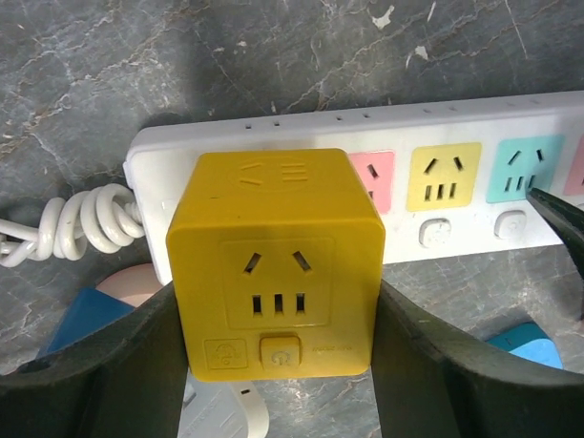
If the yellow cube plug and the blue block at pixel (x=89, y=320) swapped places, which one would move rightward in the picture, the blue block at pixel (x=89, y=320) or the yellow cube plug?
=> the blue block
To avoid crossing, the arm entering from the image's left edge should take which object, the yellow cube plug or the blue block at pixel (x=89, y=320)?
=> the blue block
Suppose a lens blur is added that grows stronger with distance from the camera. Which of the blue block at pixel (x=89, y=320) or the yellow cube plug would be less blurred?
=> the yellow cube plug
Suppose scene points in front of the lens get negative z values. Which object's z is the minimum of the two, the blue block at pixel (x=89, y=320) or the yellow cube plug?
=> the blue block
